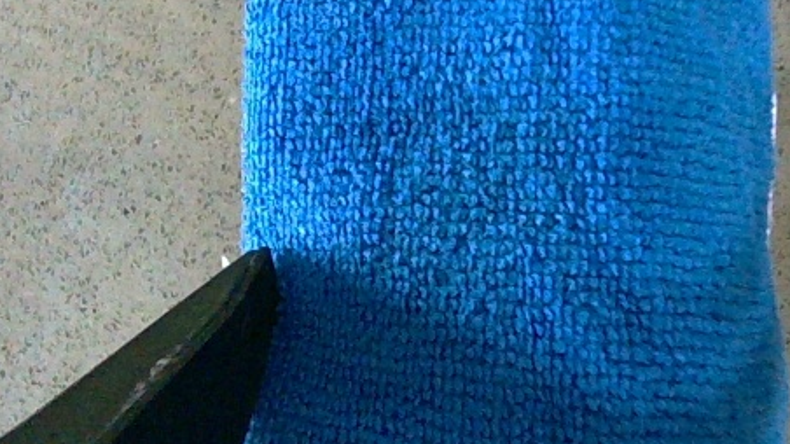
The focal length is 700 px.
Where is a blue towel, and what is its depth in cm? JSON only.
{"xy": [504, 138], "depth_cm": 9.2}
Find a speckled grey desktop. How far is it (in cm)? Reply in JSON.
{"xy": [84, 53], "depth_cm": 32.6}
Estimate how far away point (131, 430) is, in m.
0.07
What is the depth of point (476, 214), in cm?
9.1
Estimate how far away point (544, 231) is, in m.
0.09
